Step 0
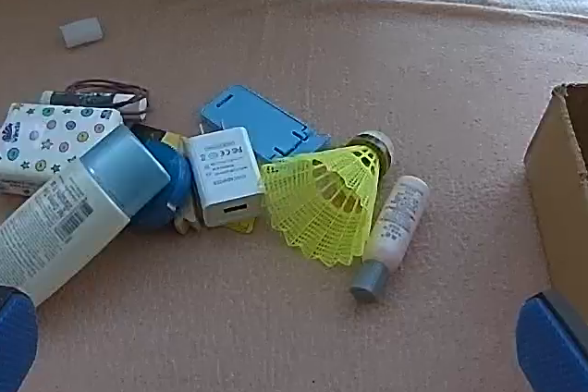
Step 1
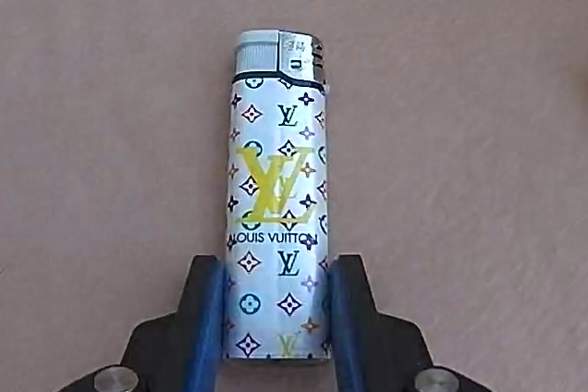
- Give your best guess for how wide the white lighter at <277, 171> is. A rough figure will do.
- Around 2 centimeters across.
